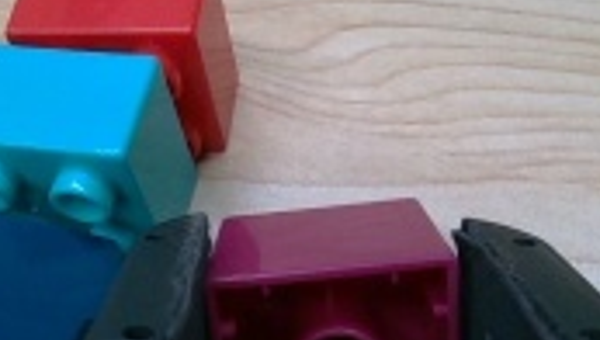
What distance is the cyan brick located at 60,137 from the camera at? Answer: 4.3 inches
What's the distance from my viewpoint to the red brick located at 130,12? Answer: 4.8 inches
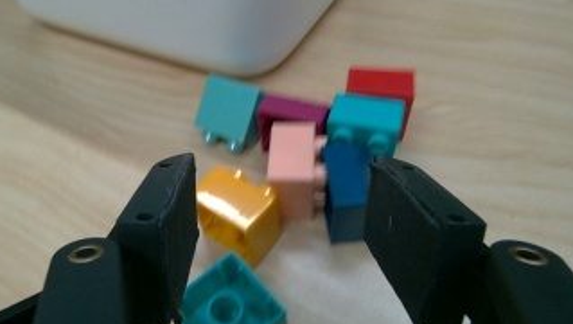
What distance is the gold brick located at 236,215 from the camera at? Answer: 5.8 inches
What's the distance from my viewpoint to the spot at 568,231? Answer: 6.9 inches
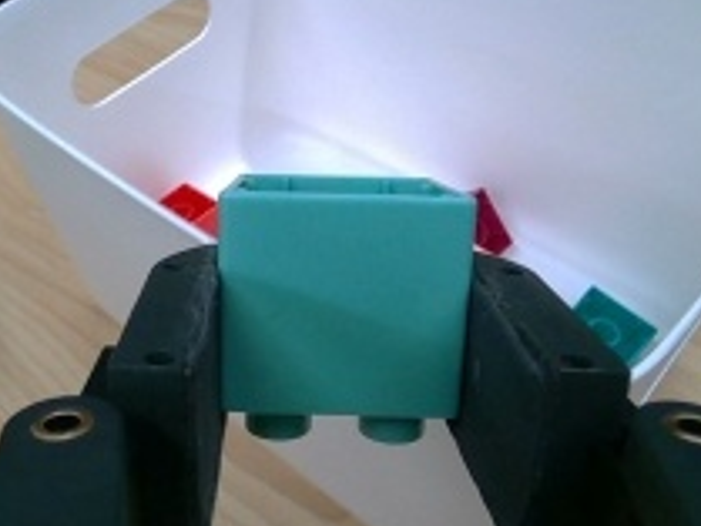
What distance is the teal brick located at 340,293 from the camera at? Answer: 3.9 inches
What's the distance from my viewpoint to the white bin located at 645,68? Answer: 11.1 inches
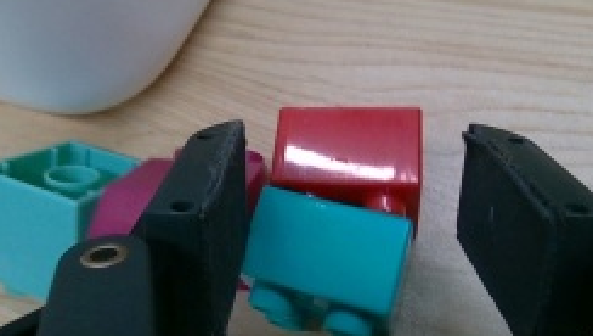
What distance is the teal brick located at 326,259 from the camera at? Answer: 3.5 inches
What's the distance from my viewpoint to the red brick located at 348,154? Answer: 3.9 inches
